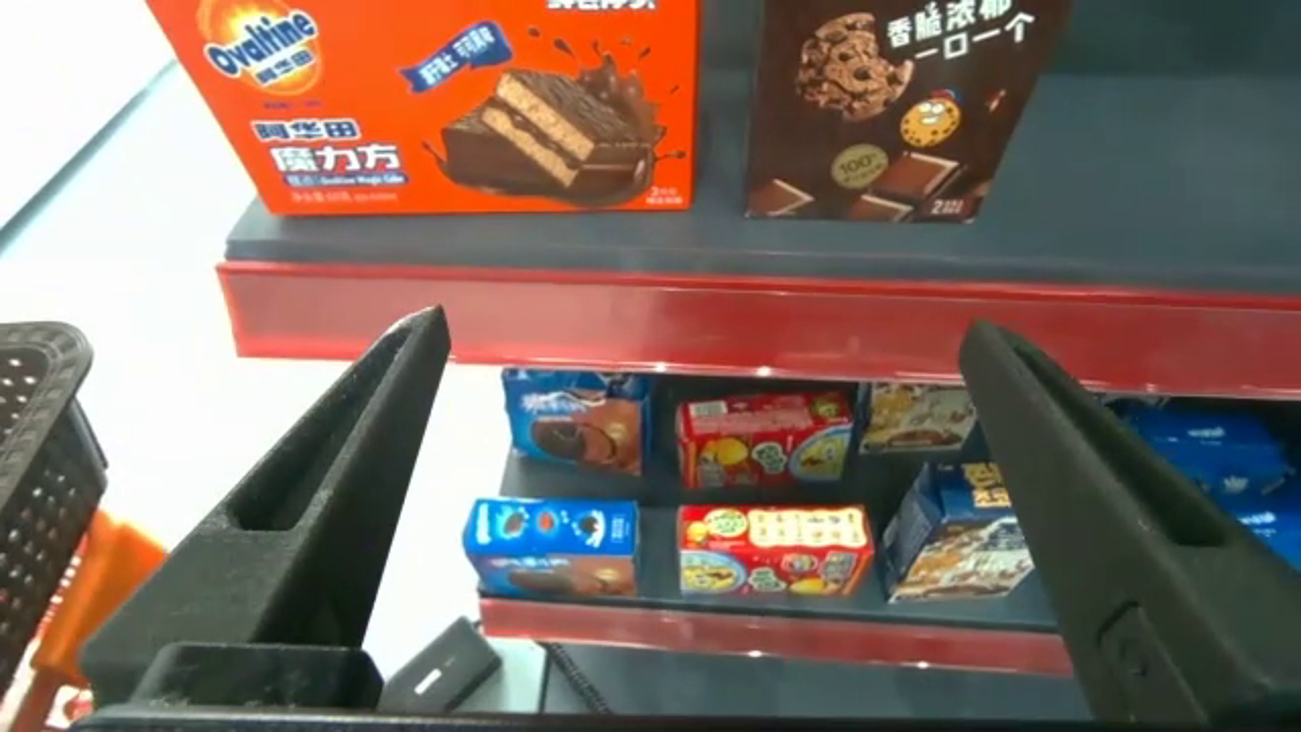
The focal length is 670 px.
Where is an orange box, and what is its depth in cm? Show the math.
Location: (399, 104)
Edge pixels: (210, 107), (694, 107)
Apparent span = 694 - 210 = 484 px
Real span ≈ 16.5 cm
Depth = focal length · real span / apparent span = 670 · 16.5 / 484 = 22.8 cm
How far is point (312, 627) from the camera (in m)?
0.078
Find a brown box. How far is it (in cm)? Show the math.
Location: (897, 78)
Edge pixels: (753, 110), (1021, 110)
Apparent span = 1021 - 753 = 268 px
Real span ≈ 8.5 cm
Depth = focal length · real span / apparent span = 670 · 8.5 / 268 = 21.2 cm
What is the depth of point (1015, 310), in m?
0.237
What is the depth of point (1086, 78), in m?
0.315
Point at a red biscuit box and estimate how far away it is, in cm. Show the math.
Location: (761, 550)
Edge pixels: (679, 551), (873, 551)
Apparent span = 873 - 679 = 194 px
Real span ≈ 14.6 cm
Depth = focal length · real span / apparent span = 670 · 14.6 / 194 = 50.4 cm
